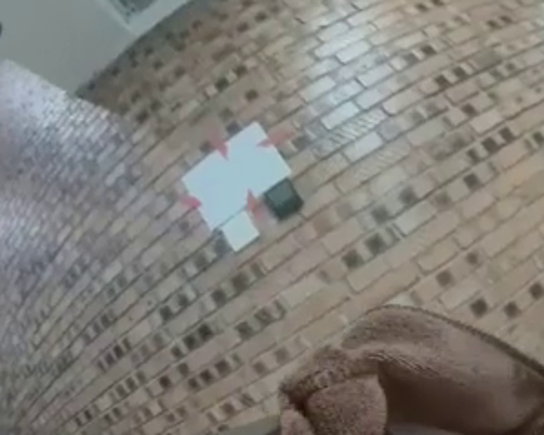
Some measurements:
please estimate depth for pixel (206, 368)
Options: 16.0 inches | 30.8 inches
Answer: 30.8 inches
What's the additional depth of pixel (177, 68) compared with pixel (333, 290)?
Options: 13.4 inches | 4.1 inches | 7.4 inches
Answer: 13.4 inches
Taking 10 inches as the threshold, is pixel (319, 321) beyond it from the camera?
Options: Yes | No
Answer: Yes
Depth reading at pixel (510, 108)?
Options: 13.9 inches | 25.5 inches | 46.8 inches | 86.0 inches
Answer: 25.5 inches
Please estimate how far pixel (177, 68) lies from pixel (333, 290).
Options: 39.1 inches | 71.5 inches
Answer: 39.1 inches
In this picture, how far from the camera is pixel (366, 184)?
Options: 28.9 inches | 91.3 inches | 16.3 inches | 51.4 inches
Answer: 28.9 inches
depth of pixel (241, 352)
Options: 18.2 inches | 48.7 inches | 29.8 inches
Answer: 29.8 inches
